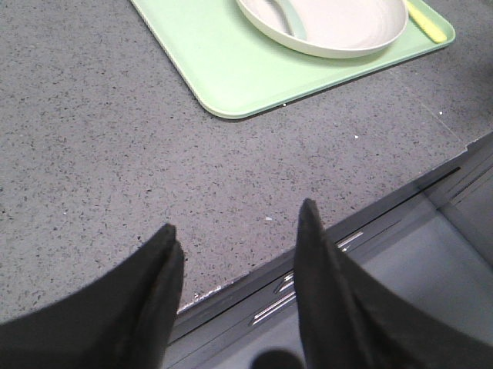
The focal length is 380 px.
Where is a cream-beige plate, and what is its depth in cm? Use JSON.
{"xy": [326, 28], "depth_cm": 47.2}
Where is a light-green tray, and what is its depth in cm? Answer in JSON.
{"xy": [239, 72], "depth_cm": 40.3}
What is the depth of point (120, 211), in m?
0.297
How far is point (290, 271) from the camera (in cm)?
37.6
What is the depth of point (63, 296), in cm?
25.6
